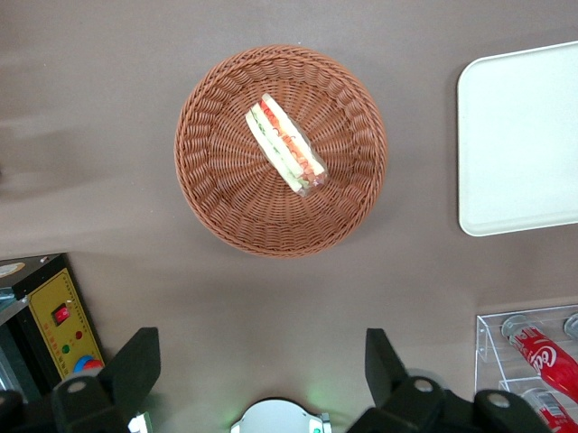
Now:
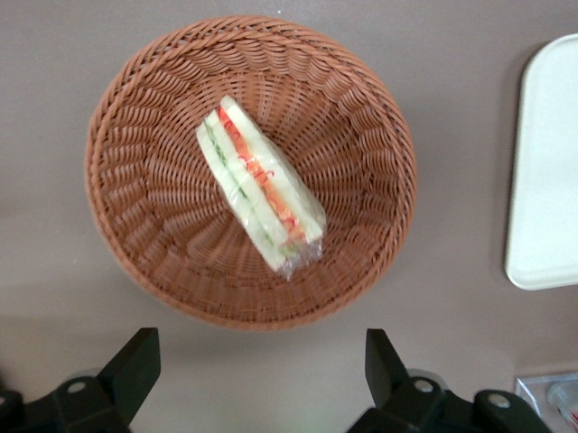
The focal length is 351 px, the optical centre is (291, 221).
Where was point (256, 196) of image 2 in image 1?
[284, 150]
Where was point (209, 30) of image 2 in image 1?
[259, 53]
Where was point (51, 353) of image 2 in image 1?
[127, 283]
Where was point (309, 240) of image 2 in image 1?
[316, 173]
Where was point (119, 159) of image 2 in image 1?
[195, 133]
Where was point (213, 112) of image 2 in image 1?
[256, 104]
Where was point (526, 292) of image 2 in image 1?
[476, 240]
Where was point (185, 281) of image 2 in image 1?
[230, 222]
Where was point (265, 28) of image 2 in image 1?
[291, 52]
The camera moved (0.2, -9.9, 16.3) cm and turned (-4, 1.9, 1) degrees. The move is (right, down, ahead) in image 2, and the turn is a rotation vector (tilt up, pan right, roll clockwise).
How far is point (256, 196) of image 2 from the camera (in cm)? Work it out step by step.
In image 1: (284, 150)
Lens distortion: small
With the camera's turn undone = (284, 150) rotated by (4, -1.9, -1) degrees = (271, 124)
Parallax in y = 124 − 196 = -72 px
Pixels from centre = 124 − 221 = -97 px
Depth = (focal length × move down − pixels from centre × move ahead) / parallax = (351 × (-9.9) − (-97) × 16.3) / (-72) = (-3474.9 − (-1581.1)) / (-72) = -1893.8 / (-72) = 26.3 cm
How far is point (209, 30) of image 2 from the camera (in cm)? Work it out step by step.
In image 1: (259, 53)
Lens distortion: small
With the camera's turn undone = (259, 53) rotated by (4, -1.9, -1) degrees = (243, 22)
Parallax in x = 243 − 209 = 34 px
Pixels from centre = 243 − 291 = -48 px
Depth = (focal length × move right − pixels from centre × move ahead) / parallax = (351 × 0.2 − (-48) × 16.3) / 34 = (70.2 − (-782.4)) / 34 = 852.6 / 34 = 25.1 cm
